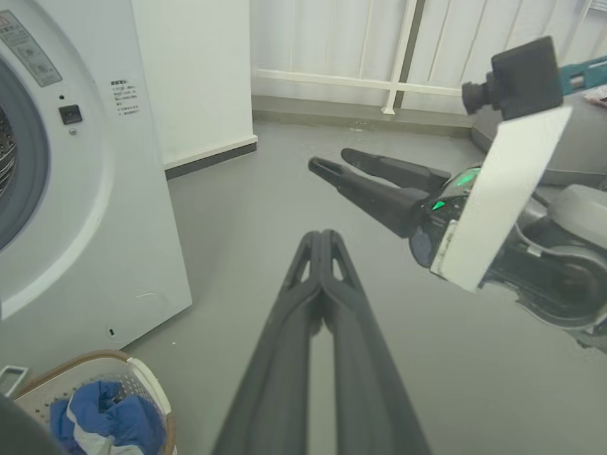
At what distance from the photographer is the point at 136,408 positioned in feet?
1.538

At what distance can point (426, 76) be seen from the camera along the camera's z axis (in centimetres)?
172.9

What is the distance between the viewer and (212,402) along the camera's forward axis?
60.5 cm

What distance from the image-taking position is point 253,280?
0.843 metres

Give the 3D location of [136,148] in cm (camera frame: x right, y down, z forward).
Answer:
(-24.3, -11.6, 47.5)

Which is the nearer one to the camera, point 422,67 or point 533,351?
point 533,351

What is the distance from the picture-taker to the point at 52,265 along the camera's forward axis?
48.8cm

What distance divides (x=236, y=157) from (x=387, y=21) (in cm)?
112.7

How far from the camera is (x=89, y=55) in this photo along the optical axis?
0.381 metres

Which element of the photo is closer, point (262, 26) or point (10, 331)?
point (10, 331)

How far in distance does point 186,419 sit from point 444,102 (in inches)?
77.97

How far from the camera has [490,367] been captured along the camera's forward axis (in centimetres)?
66.1

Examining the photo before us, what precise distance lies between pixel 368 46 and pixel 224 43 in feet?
3.136

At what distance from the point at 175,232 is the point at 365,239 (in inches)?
22.79

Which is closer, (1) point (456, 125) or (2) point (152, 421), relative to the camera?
(2) point (152, 421)

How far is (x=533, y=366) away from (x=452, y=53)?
1.635 metres

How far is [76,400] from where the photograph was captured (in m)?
0.474

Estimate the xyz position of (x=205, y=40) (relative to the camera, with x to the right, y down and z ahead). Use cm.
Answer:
(-32.8, -62.6, 104.7)

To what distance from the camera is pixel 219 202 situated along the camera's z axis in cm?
111.0

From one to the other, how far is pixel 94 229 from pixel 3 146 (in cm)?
14.8

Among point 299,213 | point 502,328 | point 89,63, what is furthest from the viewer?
point 299,213

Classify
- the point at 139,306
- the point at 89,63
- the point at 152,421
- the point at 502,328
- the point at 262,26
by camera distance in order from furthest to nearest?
the point at 262,26 > the point at 502,328 > the point at 139,306 > the point at 152,421 > the point at 89,63

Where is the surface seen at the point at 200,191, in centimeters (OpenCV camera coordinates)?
(-37.1, -13.1, 116.2)
